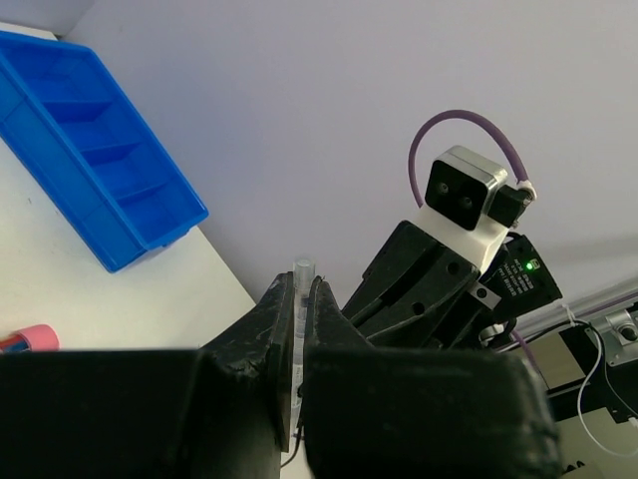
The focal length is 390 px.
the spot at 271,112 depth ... 76.0 cm
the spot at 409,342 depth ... 24.1 cm
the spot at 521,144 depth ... 69.9 cm
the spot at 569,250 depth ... 74.8 cm
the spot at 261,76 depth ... 73.9 cm
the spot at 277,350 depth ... 8.2 cm
